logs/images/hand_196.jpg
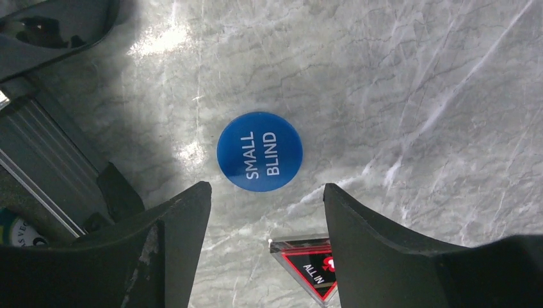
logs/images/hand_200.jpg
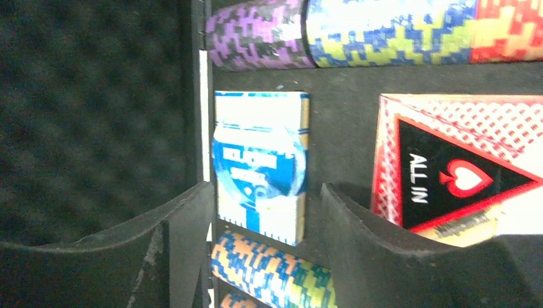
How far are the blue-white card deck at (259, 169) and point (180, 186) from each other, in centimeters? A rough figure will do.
~8 cm
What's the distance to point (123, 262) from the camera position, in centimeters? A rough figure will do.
~7 cm
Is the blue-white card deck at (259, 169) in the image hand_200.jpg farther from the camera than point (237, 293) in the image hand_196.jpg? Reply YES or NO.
NO
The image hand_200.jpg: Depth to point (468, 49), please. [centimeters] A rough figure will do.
~10 cm
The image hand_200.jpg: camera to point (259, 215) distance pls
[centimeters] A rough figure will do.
~18 cm
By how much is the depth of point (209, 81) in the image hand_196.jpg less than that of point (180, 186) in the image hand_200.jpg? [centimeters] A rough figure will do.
7 cm
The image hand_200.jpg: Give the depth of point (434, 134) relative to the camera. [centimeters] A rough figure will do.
~11 cm
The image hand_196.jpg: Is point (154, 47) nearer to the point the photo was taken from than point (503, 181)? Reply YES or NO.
YES
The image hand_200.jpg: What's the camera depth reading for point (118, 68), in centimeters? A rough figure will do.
~18 cm
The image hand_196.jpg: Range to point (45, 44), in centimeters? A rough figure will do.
~10 cm
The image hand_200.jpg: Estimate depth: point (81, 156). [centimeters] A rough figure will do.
~17 cm
